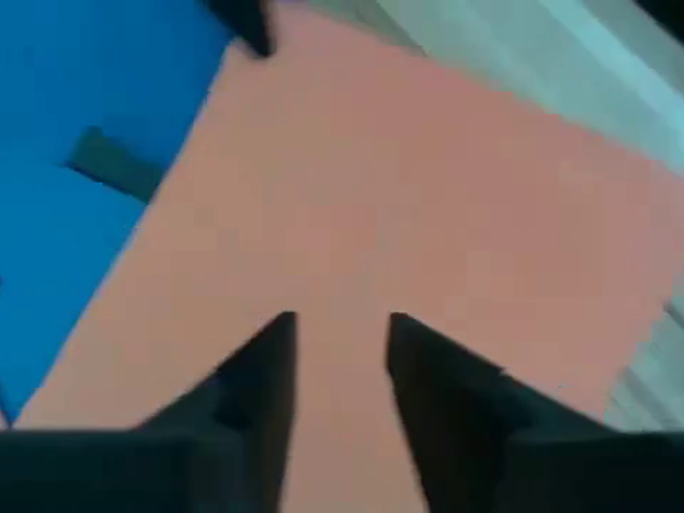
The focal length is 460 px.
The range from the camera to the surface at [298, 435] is 0.204 metres.
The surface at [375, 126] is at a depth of 0.255 metres.
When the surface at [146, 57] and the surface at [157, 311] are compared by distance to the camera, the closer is the surface at [157, 311].
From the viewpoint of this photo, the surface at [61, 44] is 0.242 metres away.
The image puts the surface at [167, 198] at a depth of 0.226 metres.
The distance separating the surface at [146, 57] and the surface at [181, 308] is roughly 0.143 metres.
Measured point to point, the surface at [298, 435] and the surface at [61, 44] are 0.241 metres apart.
